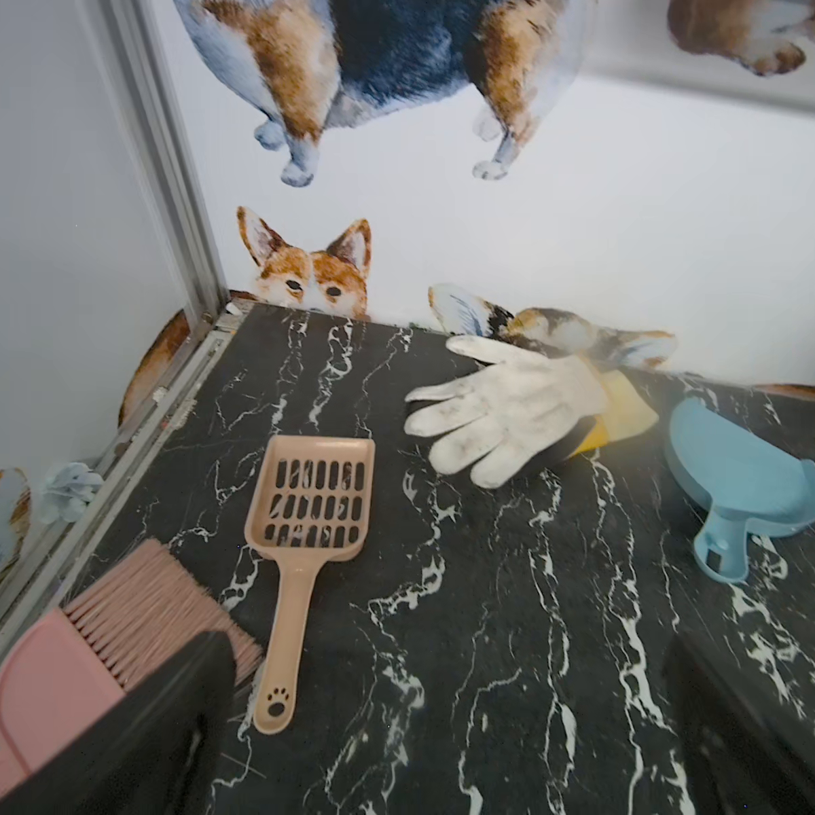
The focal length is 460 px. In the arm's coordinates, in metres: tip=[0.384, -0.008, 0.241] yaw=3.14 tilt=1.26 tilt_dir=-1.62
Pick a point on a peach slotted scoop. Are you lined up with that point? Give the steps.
Peach slotted scoop: pixel (310, 511)
Spot straight below the gripper: (408, 801)
Gap right in the picture ≈ -0.089 m
Gap up in the picture ≈ 0.166 m
Picture right, in the arm's axes = (cos(yaw), sin(yaw)) = (cos(3.14), sin(3.14)) = (-1.000, 0.002)
Picture up, in the arm's axes = (-sin(yaw), cos(yaw)) = (-0.002, -1.000)
Move = gap right × picture right + gap up × picture up = -0.089 × (-1.000, 0.002) + 0.166 × (-0.002, -1.000) = (0.089, -0.166) m
Goal = tip + move = (0.384, -0.008) + (0.089, -0.166) = (0.473, -0.174) m
Length of the move = √(0.089² + (-0.166)²) = 0.188 m
Lined up (within 0.02 m)? 0.188 ≥ 0.02, so no
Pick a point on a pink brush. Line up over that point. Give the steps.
Pink brush: pixel (87, 652)
Spot straight below the gripper: (408, 801)
Gap right in the picture ≈ -0.200 m
Gap up in the picture ≈ 0.064 m
Picture right, in the arm's axes = (cos(yaw), sin(yaw)) = (cos(3.14), sin(3.14)) = (-1.000, 0.002)
Picture up, in the arm's axes = (-sin(yaw), cos(yaw)) = (-0.002, -1.000)
Move = gap right × picture right + gap up × picture up = -0.200 × (-1.000, 0.002) + 0.064 × (-0.002, -1.000) = (0.200, -0.064) m
Goal = tip + move = (0.384, -0.008) + (0.200, -0.064) = (0.584, -0.072) m
Length of the move = √(0.200² + (-0.064)²) = 0.210 m
Lined up before the move (within 0.02 m)? 0.210 ≥ 0.02, so no
